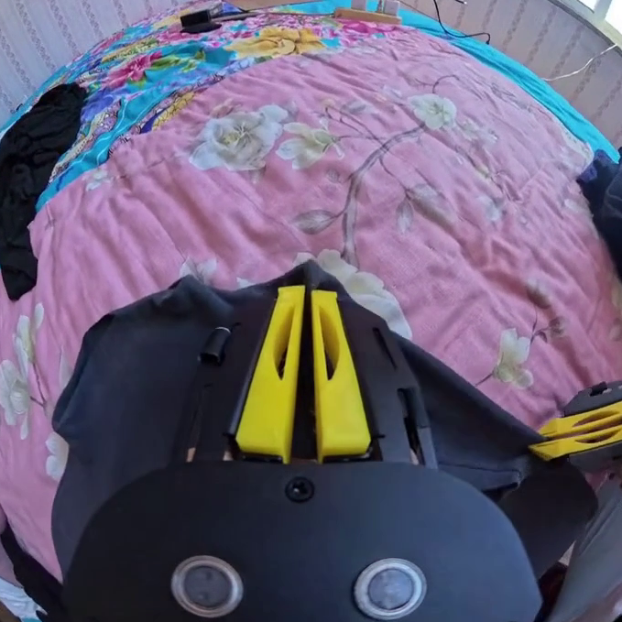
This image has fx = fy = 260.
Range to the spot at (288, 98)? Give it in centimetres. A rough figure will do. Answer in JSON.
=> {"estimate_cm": 26}
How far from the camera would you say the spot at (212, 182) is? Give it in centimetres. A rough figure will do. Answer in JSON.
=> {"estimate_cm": 23}
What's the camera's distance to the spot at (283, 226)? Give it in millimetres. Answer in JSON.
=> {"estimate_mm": 223}
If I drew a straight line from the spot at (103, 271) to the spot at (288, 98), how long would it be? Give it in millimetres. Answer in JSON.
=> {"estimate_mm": 303}
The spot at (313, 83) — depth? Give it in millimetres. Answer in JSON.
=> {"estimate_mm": 278}
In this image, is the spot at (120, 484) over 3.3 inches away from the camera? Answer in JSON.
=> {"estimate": true}
